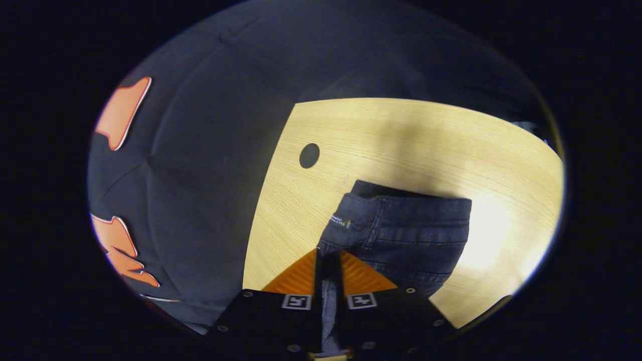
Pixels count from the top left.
lens-to-table at (401, 136) distance	21.6 centimetres
true distance the table at (401, 136) to point (306, 167)	20.2 centimetres
point (247, 86) behind point (428, 174) (depth)	10.8 centimetres
farther from lens, point (288, 117) or point (316, 124)	Point (288, 117)
direct distance point (288, 117)–point (428, 174)	40.0 centimetres
